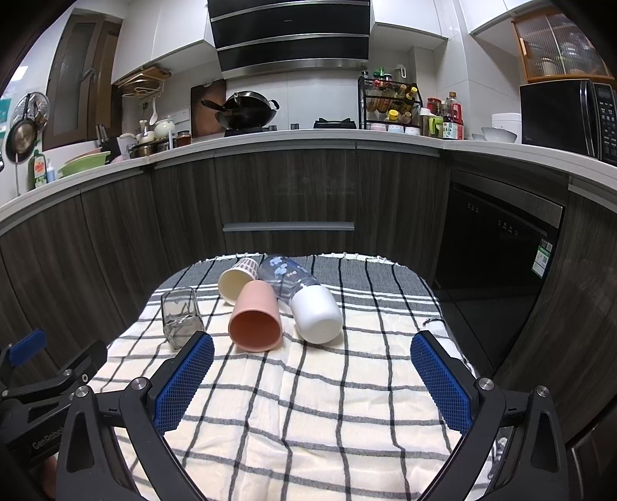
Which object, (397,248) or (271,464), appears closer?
(271,464)

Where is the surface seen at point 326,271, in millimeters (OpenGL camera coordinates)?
(31, -14, -521)

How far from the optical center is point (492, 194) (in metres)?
0.55

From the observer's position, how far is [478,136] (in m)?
0.70

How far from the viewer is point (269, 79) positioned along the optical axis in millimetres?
1138

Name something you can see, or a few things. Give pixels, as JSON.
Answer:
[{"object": "pink cup", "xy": [257, 315]}]

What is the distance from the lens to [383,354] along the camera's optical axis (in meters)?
0.30

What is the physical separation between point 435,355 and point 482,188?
77.2cm

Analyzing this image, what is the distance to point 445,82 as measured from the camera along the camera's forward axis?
865 millimetres

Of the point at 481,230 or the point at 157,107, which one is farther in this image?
the point at 157,107

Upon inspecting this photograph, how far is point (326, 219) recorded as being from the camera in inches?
38.87

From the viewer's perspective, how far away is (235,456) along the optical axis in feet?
0.57

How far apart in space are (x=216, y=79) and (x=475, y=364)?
2.02 metres

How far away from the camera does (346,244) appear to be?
103.0 cm

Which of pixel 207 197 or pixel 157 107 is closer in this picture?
pixel 207 197

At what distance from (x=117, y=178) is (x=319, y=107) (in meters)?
1.18

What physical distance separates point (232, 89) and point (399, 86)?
1022 mm

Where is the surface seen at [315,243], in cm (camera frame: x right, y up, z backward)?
(1.2, 9.2, -103.8)
